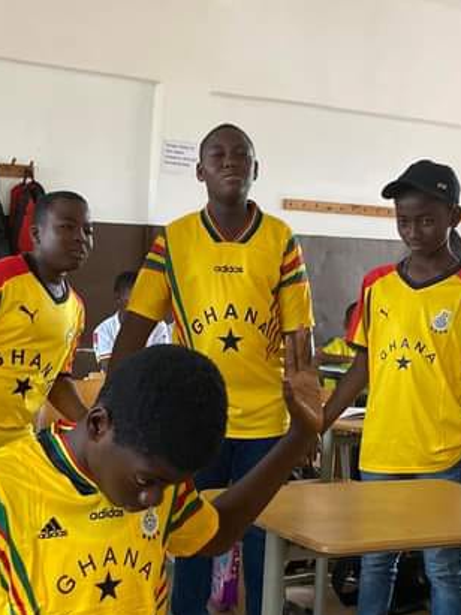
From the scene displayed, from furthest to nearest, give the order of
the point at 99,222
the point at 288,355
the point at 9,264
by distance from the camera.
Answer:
1. the point at 99,222
2. the point at 9,264
3. the point at 288,355

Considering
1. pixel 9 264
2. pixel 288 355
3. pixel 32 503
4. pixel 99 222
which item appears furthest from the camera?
pixel 99 222

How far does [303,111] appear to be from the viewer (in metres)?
8.21

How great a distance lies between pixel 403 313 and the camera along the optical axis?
10.5 feet

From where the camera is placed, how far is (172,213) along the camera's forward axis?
24.5 ft

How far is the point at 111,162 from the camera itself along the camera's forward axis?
23.8 ft

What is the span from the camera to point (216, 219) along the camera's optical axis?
331cm

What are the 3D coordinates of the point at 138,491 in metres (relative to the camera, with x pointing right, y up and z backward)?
(-0.13, -0.27, -1.56)

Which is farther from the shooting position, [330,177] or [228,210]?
[330,177]

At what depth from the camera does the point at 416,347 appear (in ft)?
10.4

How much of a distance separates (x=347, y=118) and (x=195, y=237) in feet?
17.6

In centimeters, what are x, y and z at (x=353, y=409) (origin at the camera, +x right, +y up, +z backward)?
(55, -46, -492)

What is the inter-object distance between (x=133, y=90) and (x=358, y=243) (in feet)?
7.55

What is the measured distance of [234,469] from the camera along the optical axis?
3.29 m

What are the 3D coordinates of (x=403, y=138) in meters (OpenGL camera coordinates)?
(1.34, 1.30, -8.79)

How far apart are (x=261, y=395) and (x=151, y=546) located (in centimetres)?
155

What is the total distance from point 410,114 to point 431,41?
621 mm

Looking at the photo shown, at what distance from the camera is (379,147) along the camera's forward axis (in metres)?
8.65

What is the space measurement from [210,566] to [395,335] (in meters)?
0.94

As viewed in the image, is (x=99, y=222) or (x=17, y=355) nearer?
(x=17, y=355)

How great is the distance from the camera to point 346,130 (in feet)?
27.7

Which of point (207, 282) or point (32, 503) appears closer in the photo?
point (32, 503)

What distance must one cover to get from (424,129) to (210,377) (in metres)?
7.67
